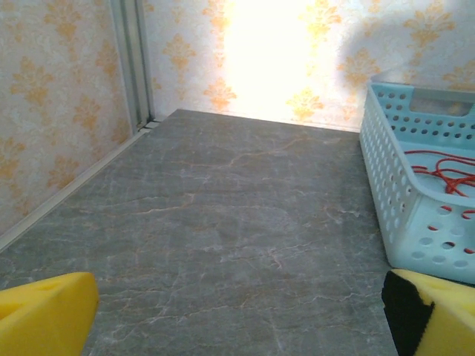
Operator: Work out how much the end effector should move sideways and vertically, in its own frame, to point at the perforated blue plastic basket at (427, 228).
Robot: Right 0.134 metres; down 0.048 metres.
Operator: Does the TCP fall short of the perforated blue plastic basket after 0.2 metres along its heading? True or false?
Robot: False.
